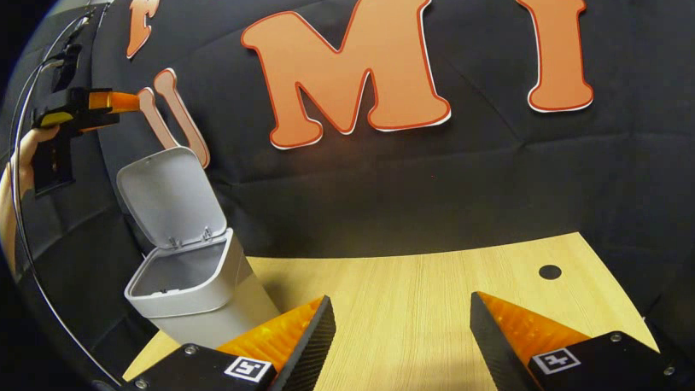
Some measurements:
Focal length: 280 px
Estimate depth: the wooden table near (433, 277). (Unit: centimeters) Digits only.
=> 59.6
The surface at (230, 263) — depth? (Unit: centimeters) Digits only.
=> 40.4
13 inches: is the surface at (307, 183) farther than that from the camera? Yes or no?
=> yes
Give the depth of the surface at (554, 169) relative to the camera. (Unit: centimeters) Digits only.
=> 45.3
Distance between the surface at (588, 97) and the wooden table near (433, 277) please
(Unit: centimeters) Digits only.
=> 57.1
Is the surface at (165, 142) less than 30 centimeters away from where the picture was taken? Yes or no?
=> no
